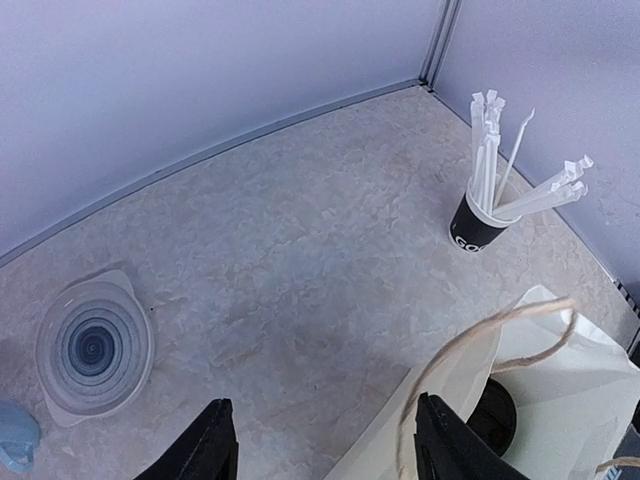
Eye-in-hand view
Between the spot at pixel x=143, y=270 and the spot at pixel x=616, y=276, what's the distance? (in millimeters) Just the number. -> 885
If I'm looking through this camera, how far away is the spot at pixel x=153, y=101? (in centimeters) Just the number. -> 46.6
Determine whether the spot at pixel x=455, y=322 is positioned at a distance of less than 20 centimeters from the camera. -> No
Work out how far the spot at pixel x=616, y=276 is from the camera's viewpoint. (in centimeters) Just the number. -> 56.3
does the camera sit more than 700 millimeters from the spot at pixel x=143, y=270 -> No
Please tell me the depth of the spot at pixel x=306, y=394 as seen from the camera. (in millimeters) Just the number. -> 392
